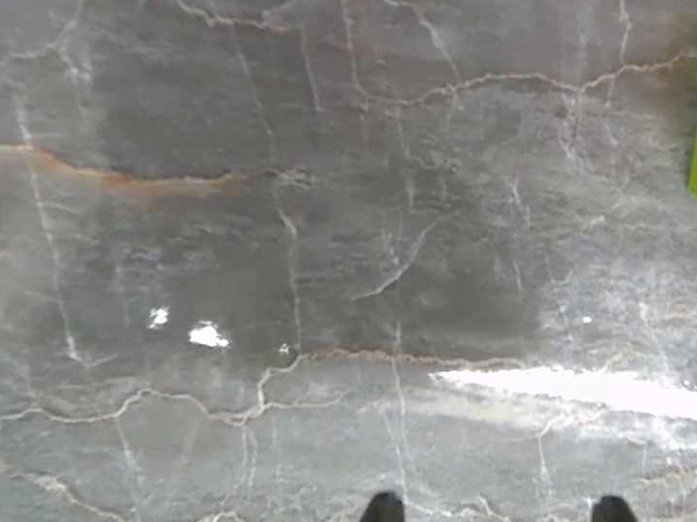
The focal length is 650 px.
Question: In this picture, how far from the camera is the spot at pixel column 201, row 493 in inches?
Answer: around 5.4 in

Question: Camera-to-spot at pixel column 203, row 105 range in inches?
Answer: around 4.4 in

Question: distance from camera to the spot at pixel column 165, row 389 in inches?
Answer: around 5.1 in

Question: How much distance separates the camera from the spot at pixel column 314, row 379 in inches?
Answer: around 5.0 in

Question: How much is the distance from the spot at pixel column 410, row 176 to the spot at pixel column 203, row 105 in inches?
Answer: around 1.4 in

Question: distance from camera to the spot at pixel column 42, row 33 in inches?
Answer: around 4.3 in

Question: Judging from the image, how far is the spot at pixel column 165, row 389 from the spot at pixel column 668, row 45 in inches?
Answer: around 4.2 in

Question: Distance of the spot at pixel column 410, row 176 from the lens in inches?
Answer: around 4.4 in

